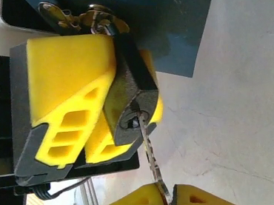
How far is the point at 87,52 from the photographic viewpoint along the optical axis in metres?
0.103

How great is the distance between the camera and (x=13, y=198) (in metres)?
0.252

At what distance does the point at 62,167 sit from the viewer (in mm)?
134

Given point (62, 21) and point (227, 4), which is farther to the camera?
point (227, 4)

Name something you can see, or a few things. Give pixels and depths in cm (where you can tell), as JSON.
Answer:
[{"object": "small dark blocky padlock", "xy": [130, 81], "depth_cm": 9.4}, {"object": "thin greyish metal key", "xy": [152, 155]}, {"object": "brass hasp", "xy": [84, 19], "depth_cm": 12.0}]

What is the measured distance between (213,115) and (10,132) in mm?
130

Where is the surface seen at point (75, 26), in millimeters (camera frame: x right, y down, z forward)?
(-25, -32, 123)

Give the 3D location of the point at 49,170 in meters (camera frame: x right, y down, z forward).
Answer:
(-0.038, 0.030, 0.134)

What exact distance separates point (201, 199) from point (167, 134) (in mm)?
200

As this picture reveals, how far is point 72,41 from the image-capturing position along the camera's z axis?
104 millimetres

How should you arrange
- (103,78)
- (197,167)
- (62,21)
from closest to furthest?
(103,78) → (62,21) → (197,167)

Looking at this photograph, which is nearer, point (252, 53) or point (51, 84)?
point (51, 84)

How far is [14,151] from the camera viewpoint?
124 mm

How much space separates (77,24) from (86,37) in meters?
0.021

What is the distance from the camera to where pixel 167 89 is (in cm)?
28.8

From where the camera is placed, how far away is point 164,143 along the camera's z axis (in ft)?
0.925

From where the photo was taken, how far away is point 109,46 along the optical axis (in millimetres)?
103

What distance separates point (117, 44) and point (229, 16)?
4.97 inches
